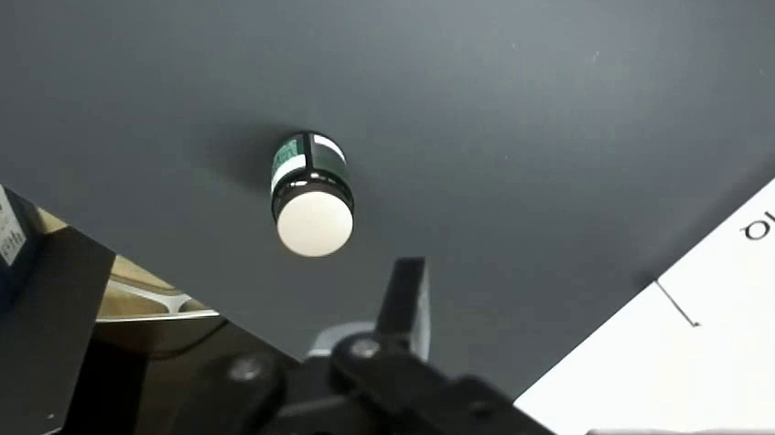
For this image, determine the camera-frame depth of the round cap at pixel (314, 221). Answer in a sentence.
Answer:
The round cap at pixel (314, 221) is at a depth of 49.6 cm.
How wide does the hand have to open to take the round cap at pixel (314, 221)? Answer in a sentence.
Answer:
The width across the round cap at pixel (314, 221) works out to 5.4 cm.
